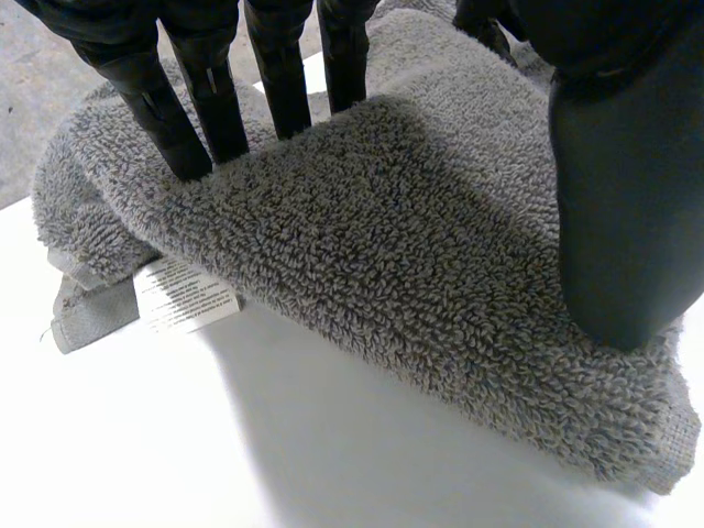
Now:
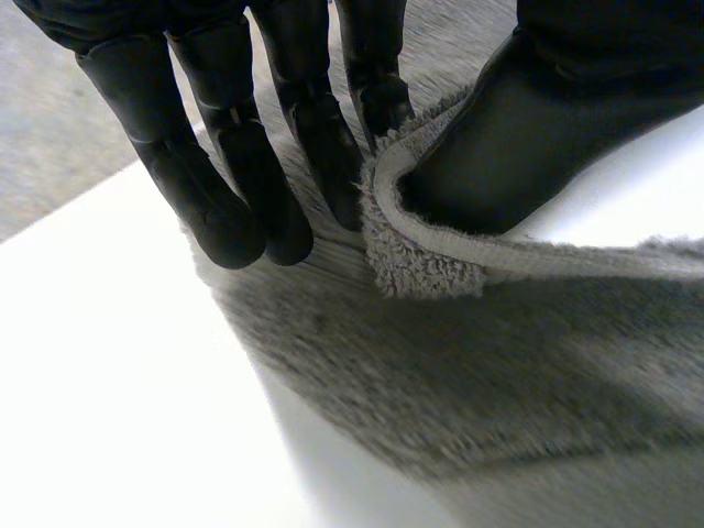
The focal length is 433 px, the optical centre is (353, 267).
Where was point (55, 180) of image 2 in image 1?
out of view
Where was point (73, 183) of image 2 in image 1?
[0, 194]
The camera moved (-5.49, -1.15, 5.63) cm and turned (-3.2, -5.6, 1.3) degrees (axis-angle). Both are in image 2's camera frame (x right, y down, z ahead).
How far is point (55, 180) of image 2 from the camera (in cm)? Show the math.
Same point in image 1: out of view, so can't triangulate
Depth by eye ≈ 54.6 cm
